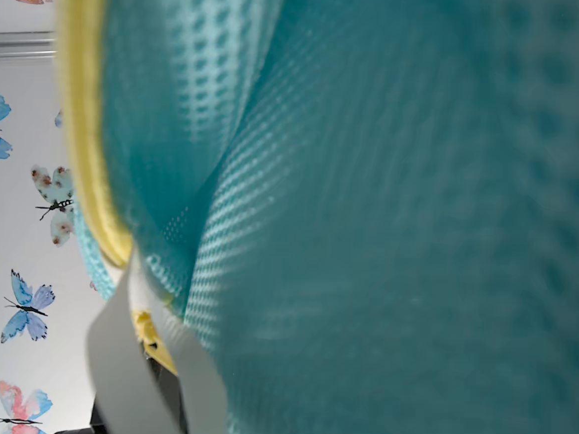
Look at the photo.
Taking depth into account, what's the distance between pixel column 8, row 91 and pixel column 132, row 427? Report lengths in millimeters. 747 mm or so.
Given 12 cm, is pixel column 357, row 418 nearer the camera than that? yes
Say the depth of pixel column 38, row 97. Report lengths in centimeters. 58.0 cm from the camera.
